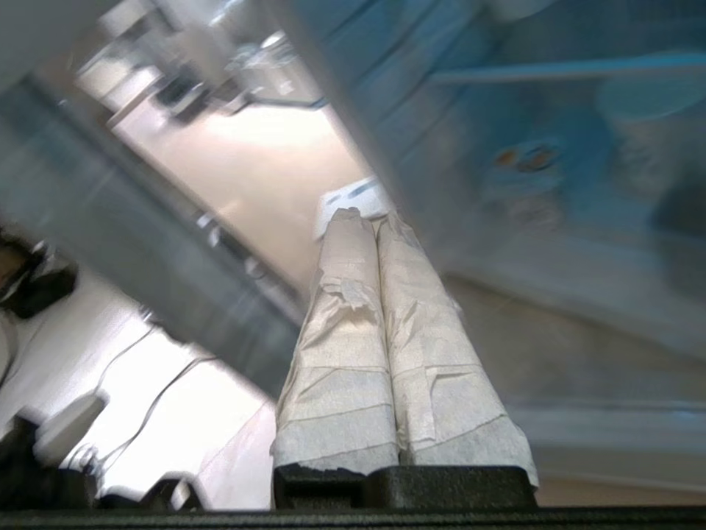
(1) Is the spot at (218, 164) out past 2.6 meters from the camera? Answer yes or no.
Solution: No
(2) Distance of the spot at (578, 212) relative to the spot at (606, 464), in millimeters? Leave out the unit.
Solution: 208
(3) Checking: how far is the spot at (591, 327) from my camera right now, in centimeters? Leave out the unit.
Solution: 42.5
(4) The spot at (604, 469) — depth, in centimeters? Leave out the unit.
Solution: 35.9
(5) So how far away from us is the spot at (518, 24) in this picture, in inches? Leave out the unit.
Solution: 16.1
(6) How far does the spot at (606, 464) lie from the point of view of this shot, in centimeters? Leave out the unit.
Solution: 36.0
